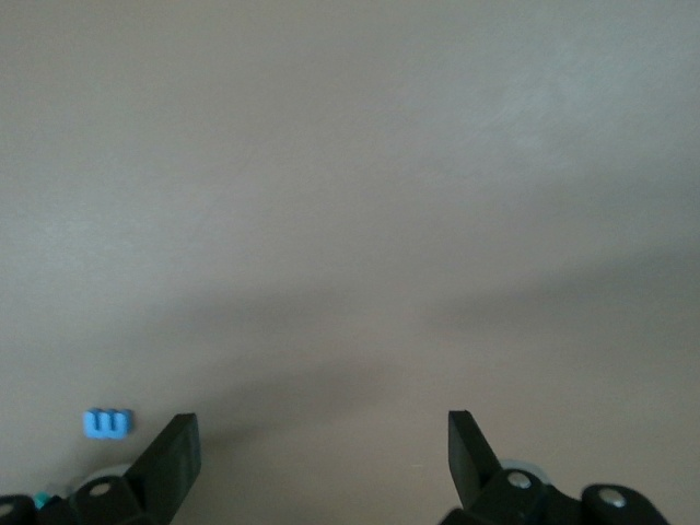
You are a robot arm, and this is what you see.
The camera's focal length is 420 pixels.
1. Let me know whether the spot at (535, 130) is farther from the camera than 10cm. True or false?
True.
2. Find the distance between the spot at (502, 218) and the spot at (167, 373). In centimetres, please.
30.6
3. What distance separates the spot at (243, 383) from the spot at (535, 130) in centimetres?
31.0
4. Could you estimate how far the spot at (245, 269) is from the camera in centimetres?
34.6
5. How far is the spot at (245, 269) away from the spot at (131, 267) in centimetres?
9.7
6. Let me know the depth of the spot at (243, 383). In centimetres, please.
35.8
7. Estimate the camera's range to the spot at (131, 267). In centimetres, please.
35.1
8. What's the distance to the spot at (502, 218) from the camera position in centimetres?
32.9
